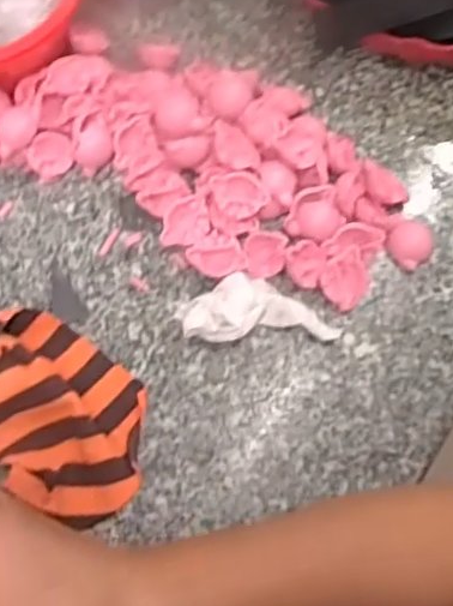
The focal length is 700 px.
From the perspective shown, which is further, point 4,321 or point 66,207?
point 66,207

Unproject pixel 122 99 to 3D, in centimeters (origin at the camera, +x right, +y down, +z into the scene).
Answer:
(-6.8, -13.4, 45.1)

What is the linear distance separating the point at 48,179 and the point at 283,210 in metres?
0.158

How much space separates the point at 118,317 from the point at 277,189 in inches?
5.08

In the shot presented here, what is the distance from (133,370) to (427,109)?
10.78 inches

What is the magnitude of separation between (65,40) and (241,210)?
0.566ft

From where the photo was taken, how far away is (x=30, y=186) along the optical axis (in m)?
0.463

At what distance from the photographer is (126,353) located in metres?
0.434

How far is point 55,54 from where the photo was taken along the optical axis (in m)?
0.468

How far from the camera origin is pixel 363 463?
422 millimetres

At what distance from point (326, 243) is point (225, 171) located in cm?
7.9

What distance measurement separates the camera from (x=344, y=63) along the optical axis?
0.503 metres

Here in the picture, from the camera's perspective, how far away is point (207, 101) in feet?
1.544

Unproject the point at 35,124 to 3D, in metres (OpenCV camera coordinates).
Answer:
(-0.126, -0.118, 0.451)

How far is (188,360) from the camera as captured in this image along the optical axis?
434 mm

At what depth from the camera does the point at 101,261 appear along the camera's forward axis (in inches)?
17.85

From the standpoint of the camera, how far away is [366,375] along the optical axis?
43.8 cm

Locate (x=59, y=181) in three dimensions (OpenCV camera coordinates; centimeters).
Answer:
(-11.2, -8.1, 46.4)

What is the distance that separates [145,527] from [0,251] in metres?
0.194
